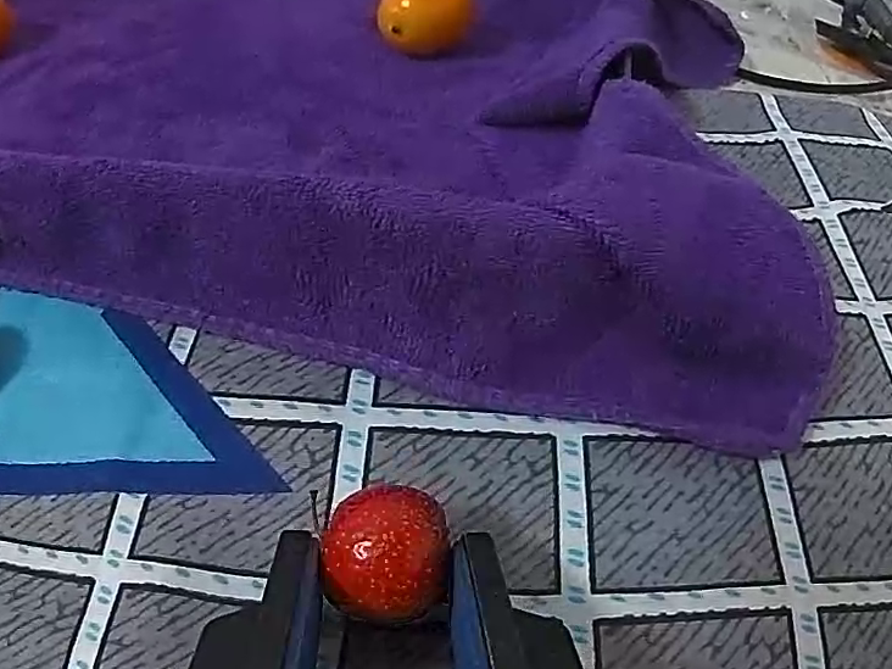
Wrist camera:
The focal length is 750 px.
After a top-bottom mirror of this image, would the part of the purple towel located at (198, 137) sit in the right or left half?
left
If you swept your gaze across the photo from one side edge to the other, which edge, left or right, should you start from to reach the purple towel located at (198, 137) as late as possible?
right
